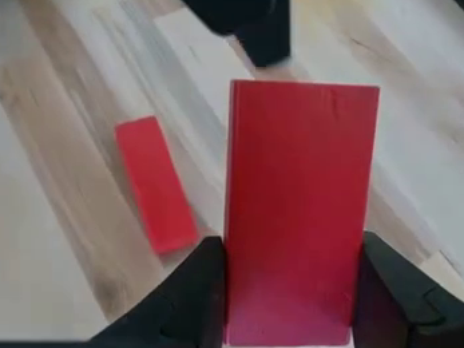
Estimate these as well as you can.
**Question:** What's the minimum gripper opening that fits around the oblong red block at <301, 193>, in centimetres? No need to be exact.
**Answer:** It's about 3 centimetres across.

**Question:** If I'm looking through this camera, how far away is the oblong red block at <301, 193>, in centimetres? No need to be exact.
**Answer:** 9 centimetres.

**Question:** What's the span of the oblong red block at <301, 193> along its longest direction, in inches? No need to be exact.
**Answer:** Best guess, 2 inches.

